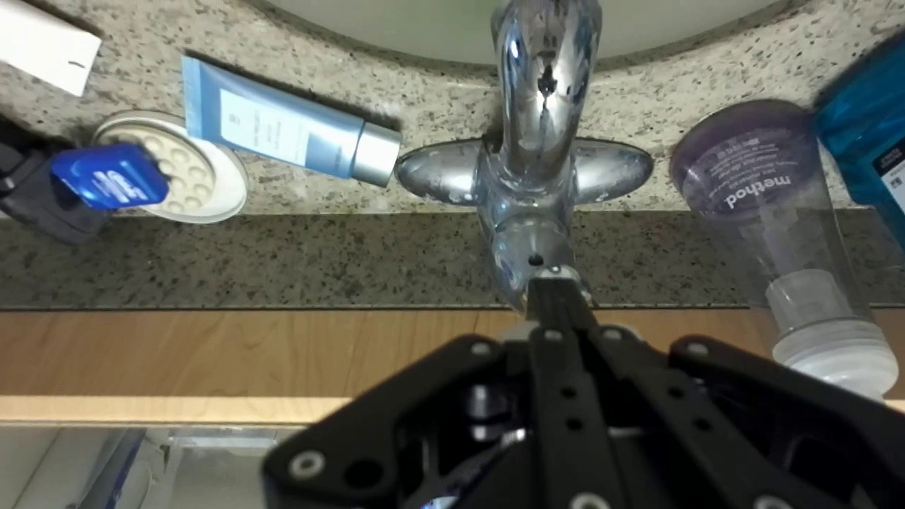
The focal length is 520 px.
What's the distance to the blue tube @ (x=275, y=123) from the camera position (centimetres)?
Approximately 28.4 cm
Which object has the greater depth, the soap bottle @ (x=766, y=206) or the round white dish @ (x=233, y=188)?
The round white dish
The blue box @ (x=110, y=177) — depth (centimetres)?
Approximately 29.7 cm
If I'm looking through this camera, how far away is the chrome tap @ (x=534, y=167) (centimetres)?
Approximately 23.2 cm
